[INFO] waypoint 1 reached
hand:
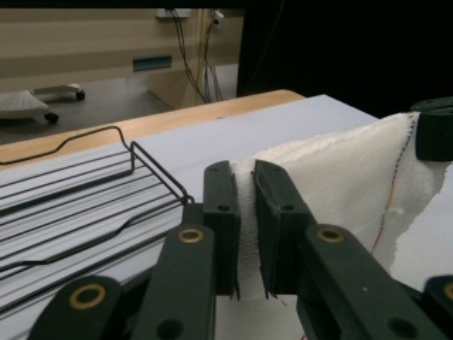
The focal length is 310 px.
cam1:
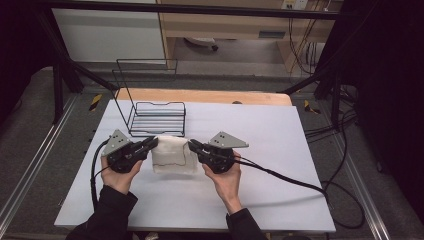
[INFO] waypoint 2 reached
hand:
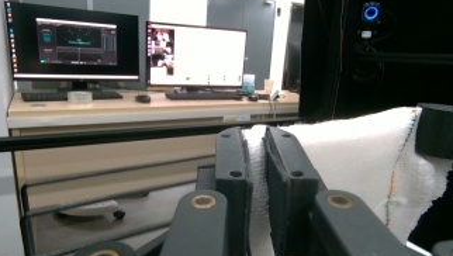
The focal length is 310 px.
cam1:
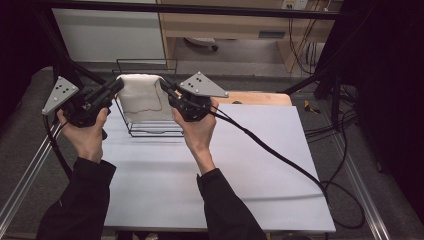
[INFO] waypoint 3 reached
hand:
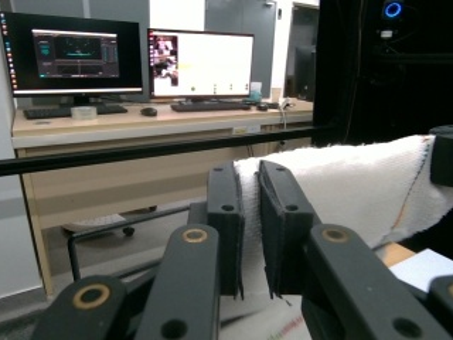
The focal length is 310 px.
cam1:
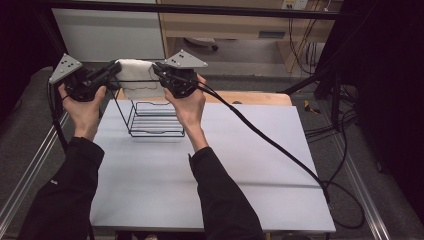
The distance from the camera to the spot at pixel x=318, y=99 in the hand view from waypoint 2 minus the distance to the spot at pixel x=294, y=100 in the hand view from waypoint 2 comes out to -13.5 in.
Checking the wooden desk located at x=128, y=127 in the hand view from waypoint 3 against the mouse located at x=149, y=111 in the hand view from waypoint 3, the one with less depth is the wooden desk.
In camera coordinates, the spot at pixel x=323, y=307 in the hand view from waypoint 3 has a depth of 2.7 in.
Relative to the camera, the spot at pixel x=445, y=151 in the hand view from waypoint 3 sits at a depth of 5.5 in.
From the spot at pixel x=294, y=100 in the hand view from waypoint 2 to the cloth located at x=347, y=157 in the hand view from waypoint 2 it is 71.3 in.
